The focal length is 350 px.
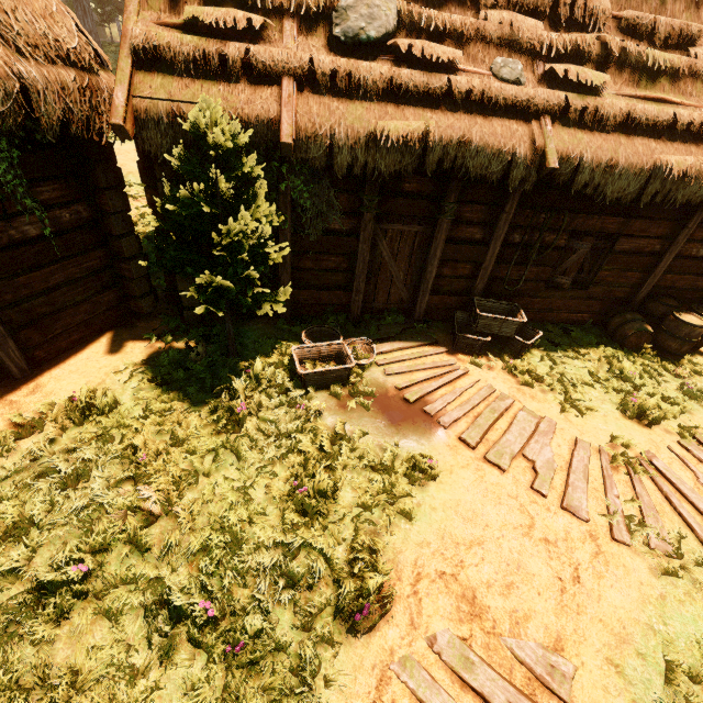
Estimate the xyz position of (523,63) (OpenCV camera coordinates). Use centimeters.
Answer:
(280, -470, 573)

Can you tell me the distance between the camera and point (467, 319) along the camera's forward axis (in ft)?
24.8

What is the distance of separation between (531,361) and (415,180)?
4.16 metres

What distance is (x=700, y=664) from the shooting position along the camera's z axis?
3.61 meters

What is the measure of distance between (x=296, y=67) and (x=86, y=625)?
6.93m

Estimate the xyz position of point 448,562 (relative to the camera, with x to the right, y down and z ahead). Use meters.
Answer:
(1.11, 2.41, 4.00)

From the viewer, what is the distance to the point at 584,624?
12.4ft

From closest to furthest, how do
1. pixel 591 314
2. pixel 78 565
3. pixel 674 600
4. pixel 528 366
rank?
pixel 78 565 < pixel 674 600 < pixel 528 366 < pixel 591 314

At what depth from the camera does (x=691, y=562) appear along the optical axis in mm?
4172

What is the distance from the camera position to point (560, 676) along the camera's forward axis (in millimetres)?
3496

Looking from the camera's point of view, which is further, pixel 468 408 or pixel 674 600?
pixel 468 408

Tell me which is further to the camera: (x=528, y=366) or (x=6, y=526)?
(x=528, y=366)

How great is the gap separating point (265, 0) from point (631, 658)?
9230 millimetres

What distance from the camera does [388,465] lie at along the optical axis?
477cm

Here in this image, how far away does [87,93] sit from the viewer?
4414 millimetres

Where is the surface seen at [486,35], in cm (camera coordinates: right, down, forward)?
(211, -496, 552)

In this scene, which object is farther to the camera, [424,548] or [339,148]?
[339,148]

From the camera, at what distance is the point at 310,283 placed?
6.93 meters

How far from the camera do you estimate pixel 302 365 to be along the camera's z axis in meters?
6.14

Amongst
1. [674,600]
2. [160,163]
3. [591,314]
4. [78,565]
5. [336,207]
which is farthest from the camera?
[591,314]

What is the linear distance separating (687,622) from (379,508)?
350 cm

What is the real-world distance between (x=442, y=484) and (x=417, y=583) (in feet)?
3.98

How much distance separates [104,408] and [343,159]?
4.96m
